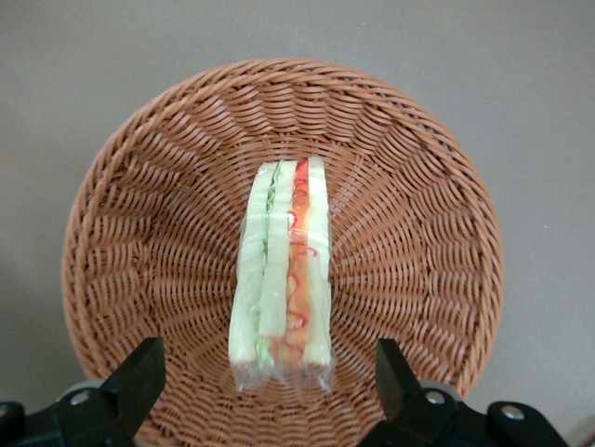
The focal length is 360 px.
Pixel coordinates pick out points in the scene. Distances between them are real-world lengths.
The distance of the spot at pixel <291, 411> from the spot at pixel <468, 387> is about 13.5 cm.
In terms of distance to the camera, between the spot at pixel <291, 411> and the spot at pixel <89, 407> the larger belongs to the spot at pixel <291, 411>.
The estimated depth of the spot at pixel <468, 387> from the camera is 24.2 cm.
